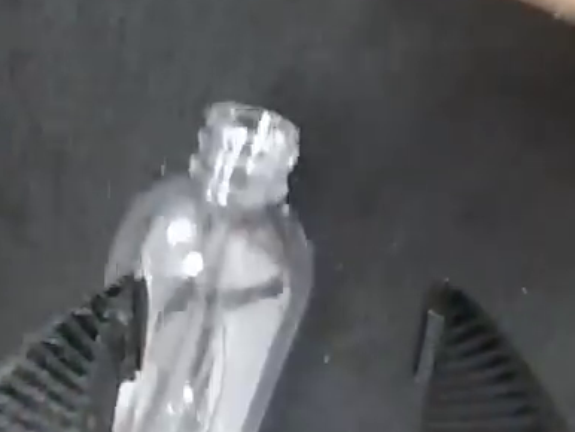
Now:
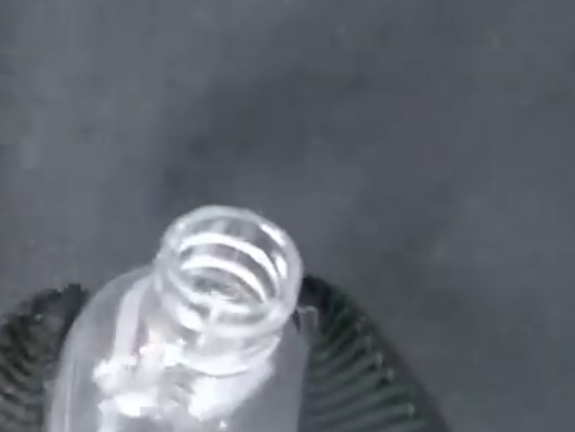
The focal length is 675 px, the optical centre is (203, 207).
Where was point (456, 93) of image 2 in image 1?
out of view
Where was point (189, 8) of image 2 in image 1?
out of view
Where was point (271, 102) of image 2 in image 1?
out of view
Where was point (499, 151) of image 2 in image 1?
out of view
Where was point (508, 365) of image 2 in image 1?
out of view
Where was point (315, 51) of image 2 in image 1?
out of view
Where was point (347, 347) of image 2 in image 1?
on the gripper
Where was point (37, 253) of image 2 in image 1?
out of view
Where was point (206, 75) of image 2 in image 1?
out of view
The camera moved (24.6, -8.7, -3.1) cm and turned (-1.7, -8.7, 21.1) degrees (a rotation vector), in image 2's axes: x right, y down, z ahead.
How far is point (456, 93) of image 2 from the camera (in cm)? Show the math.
Same point in image 1: out of view, so can't triangulate
Depth by eye ~ 12.9 cm
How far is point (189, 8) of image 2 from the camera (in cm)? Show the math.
Same point in image 1: out of view, so can't triangulate
Depth by eye ~ 12.3 cm
